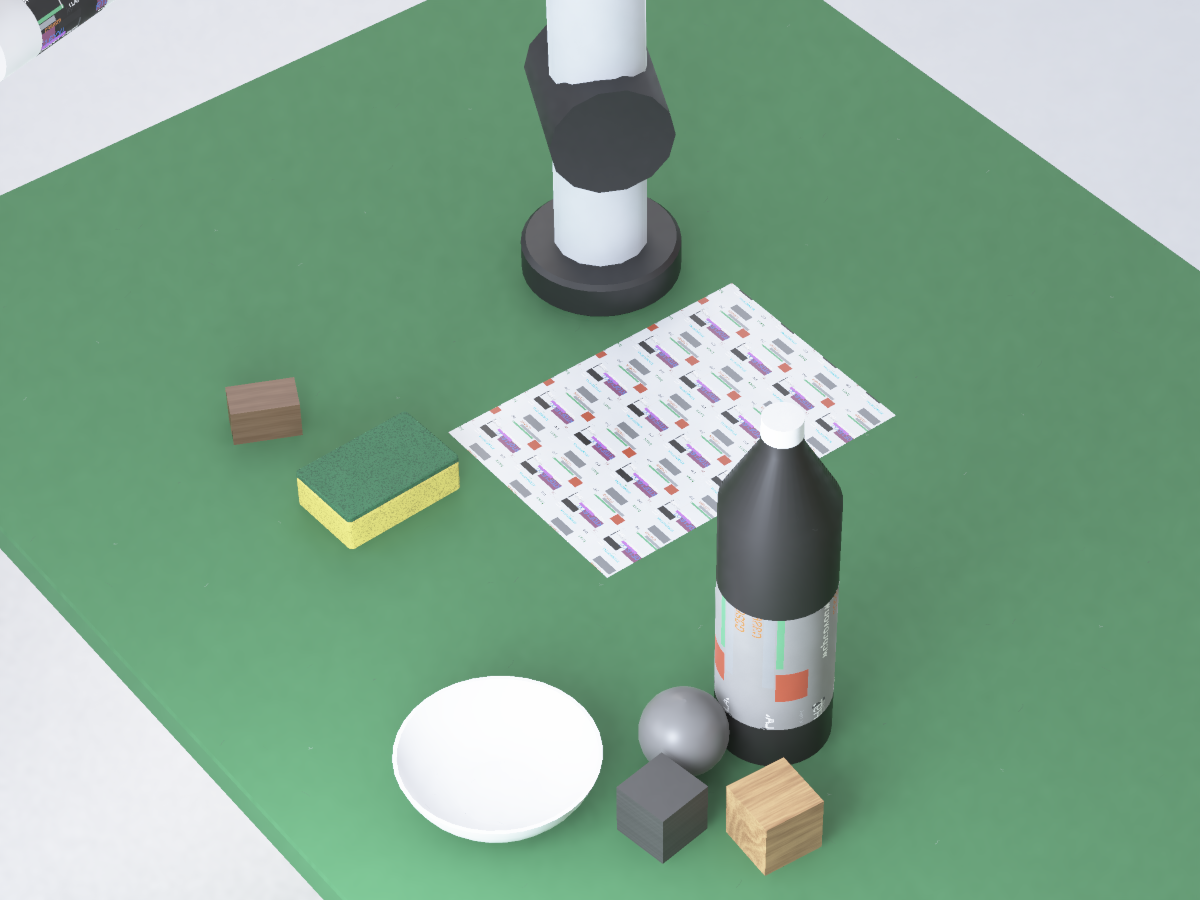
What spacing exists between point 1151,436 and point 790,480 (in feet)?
1.732

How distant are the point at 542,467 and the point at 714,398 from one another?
0.528ft

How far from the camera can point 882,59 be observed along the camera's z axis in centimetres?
318.7

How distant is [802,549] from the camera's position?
2.418 meters

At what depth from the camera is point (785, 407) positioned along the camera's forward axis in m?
2.395

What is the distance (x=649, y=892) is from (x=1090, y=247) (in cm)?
80.2

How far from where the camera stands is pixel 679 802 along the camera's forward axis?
2486 millimetres

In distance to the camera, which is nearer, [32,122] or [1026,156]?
[1026,156]

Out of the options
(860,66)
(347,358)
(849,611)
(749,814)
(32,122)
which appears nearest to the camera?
(749,814)

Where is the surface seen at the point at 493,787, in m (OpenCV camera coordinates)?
(-0.078, 0.247, 2.554)

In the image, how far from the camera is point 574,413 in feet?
9.346

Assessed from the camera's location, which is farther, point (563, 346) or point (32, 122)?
point (32, 122)

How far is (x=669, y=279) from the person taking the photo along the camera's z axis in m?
2.943

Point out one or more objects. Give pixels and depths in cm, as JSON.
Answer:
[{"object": "bowl", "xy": [497, 758], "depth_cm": 257.4}, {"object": "sponge", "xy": [378, 479], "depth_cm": 274.3}]

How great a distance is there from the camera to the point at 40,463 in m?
2.814

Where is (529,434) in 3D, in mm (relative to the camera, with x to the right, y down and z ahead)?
(-57, -13, 2831)

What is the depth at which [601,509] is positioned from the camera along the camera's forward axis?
2767 millimetres

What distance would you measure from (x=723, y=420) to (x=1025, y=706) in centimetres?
38.3
